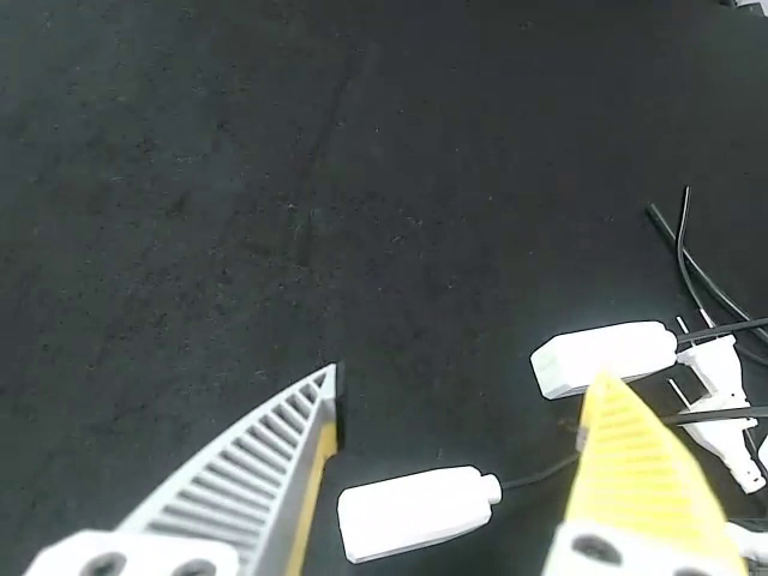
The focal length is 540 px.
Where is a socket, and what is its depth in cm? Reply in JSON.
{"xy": [419, 513], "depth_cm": 17.3}
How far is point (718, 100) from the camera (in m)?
0.306
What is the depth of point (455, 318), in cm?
23.5
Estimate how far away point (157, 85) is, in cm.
27.1
